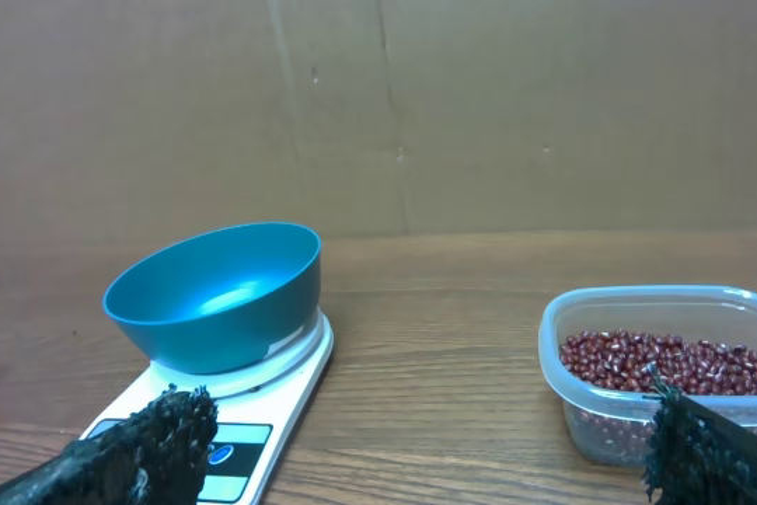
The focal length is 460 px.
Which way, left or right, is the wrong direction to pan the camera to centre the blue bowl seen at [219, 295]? Right.
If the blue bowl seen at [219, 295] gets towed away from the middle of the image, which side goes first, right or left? Left.
